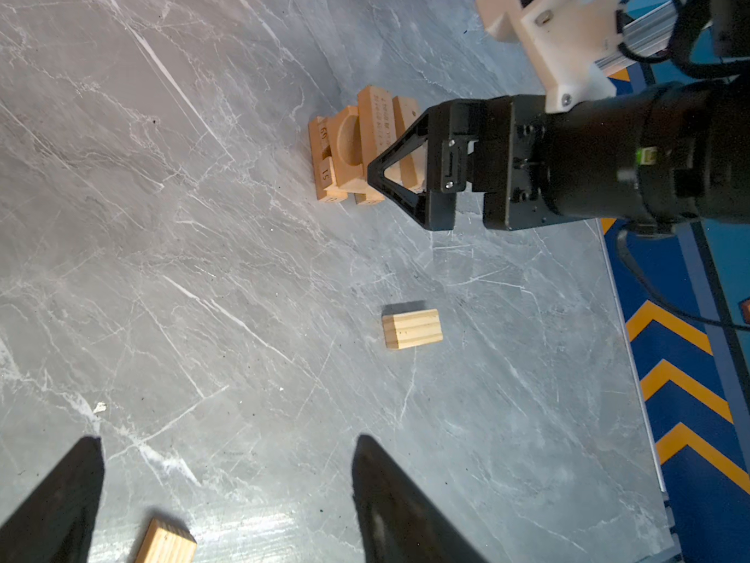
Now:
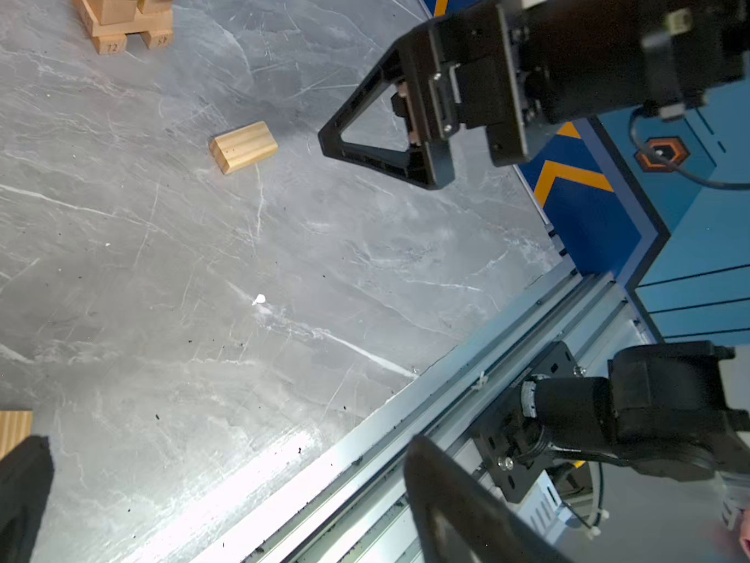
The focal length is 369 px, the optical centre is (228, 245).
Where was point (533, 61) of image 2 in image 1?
moved
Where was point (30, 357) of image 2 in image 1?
[199, 479]
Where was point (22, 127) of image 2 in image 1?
[246, 255]
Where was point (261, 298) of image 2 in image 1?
hidden
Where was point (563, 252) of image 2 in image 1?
[672, 530]
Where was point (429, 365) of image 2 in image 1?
out of view
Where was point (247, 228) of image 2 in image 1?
[393, 410]
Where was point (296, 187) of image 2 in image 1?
[442, 379]
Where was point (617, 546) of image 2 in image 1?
out of view
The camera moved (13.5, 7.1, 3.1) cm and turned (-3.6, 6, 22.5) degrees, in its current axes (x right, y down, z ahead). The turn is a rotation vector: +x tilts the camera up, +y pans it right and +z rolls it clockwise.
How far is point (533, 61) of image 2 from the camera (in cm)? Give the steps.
Same point in image 1: it moved, so can't triangulate
Depth by eye ≈ 16.1 cm
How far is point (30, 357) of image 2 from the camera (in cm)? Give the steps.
Same point in image 1: (199, 479)
Lens distortion: small, but non-square pixels can throw off triangulation
Depth by eye ≈ 23.2 cm
